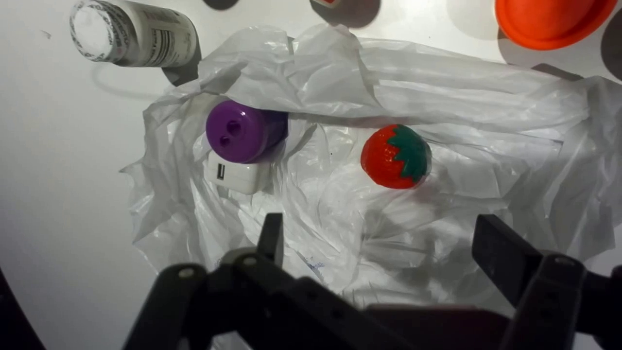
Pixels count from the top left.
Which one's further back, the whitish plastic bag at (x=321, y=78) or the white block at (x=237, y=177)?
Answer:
white block
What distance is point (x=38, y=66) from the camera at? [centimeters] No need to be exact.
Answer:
39
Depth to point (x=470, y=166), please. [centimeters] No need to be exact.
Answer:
25
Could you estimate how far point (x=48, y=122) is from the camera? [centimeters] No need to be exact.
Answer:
41
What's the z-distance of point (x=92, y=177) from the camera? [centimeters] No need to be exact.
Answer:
41
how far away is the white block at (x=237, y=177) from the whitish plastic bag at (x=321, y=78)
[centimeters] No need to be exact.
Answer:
11
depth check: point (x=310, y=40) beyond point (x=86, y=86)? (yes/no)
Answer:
no
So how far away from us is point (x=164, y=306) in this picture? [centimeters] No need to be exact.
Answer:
9
